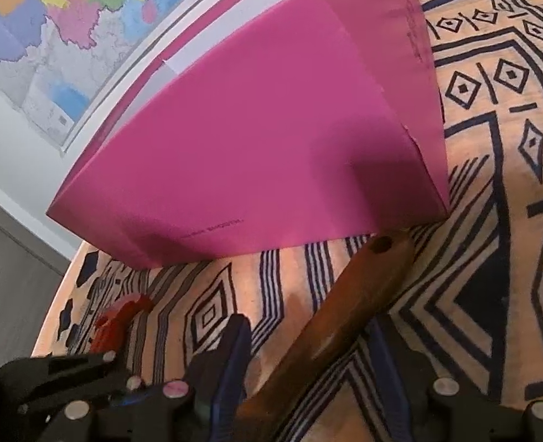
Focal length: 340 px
> Would you say the spot at pixel x=511, y=372 sits under 20 cm away from the camera? (yes/no)
Yes
> How far away from the viewer does the pink box @ x=266, y=139 sit? [cm]
Around 11.9 cm
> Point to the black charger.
No black charger in this image
